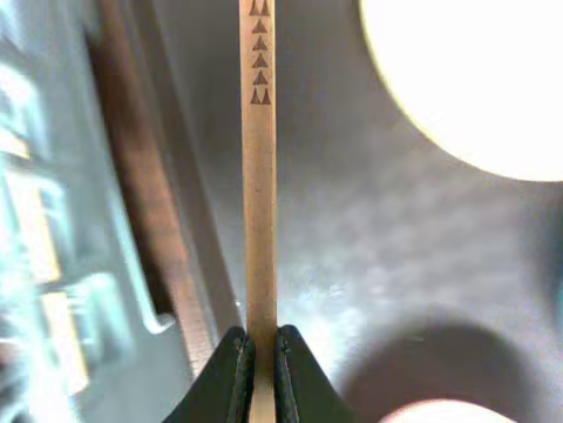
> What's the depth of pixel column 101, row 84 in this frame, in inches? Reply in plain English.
Relative to the camera, pixel column 101, row 84 sits at a depth of 7.5 inches.
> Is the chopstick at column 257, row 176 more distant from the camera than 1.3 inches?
Yes
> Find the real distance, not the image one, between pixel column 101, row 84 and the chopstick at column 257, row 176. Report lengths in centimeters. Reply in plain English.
The segment joining pixel column 101, row 84 and the chopstick at column 257, row 176 has a length of 15.2 centimeters.
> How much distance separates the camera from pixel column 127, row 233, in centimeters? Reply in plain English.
The z-distance from the camera to pixel column 127, row 233 is 16.8 centimeters.
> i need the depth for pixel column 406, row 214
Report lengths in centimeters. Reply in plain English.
In this image, the depth of pixel column 406, row 214 is roughly 20.1 centimeters.
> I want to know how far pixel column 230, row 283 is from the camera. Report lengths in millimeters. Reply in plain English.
Looking through the camera, pixel column 230, row 283 is about 196 millimeters away.
